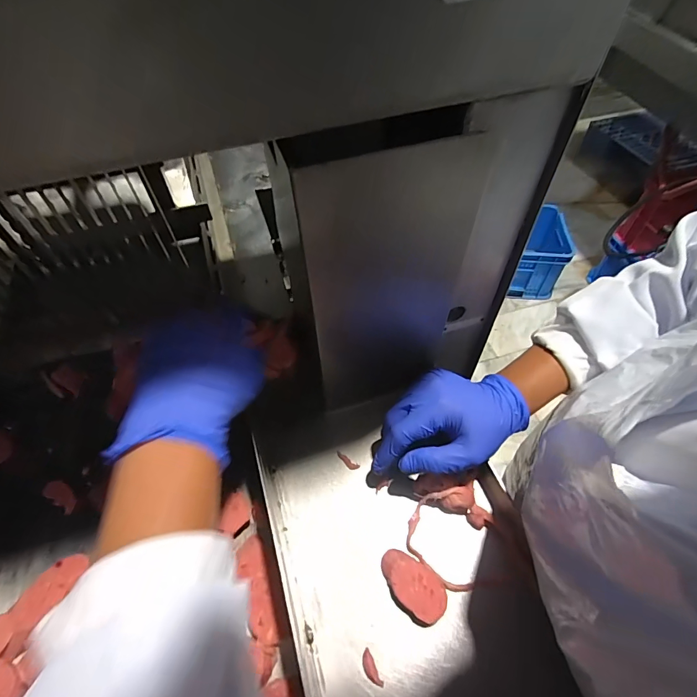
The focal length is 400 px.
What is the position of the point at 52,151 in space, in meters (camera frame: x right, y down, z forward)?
(-0.125, -0.083, 0.169)

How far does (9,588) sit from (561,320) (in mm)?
534

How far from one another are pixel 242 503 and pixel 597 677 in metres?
0.27

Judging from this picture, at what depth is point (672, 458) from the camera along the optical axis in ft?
0.70

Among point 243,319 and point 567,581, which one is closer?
point 567,581

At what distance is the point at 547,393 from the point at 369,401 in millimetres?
171

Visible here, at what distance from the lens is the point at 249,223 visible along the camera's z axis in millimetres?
588

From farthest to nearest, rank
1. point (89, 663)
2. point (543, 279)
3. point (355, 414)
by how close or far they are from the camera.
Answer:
1. point (543, 279)
2. point (355, 414)
3. point (89, 663)

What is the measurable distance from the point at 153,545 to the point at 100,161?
0.562 feet

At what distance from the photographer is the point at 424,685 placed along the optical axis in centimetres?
28.3

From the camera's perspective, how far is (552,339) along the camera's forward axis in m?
0.38

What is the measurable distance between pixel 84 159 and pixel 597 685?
0.34 m

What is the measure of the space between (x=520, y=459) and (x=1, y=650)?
0.49 meters

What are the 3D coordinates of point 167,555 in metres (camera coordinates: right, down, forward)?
(-0.082, 0.094, 0.177)

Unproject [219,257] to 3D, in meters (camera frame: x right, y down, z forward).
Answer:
(-0.179, -0.126, 0.551)

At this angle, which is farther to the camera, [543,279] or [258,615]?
[543,279]

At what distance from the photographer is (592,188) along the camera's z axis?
7.030 ft

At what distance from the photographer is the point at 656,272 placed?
33.5cm

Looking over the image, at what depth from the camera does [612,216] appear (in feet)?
6.82

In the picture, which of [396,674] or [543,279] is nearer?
[396,674]

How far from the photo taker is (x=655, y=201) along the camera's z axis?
1319mm

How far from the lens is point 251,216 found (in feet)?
1.94

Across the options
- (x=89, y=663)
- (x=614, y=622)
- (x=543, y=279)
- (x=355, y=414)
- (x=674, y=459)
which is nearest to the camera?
(x=89, y=663)
